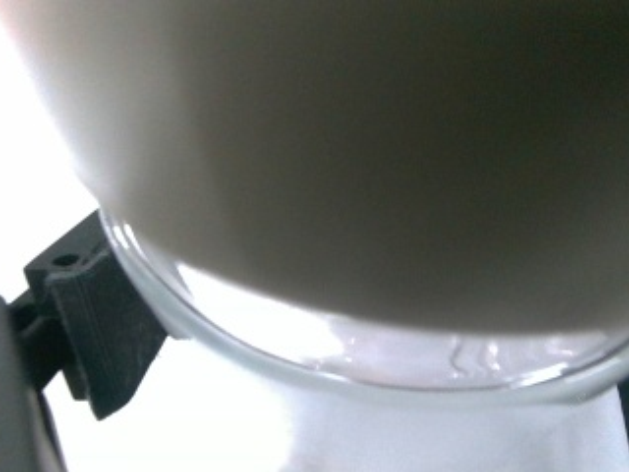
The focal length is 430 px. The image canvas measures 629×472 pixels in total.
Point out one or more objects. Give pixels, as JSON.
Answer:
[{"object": "lid", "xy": [411, 148]}, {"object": "glass jar", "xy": [411, 358]}]

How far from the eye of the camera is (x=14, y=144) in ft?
0.847

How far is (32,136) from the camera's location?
26.3 cm

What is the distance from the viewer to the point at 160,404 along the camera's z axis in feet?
0.574

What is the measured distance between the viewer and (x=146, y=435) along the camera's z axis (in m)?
0.168

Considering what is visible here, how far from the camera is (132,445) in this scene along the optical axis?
16.5 centimetres

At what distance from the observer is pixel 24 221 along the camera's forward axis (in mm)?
226
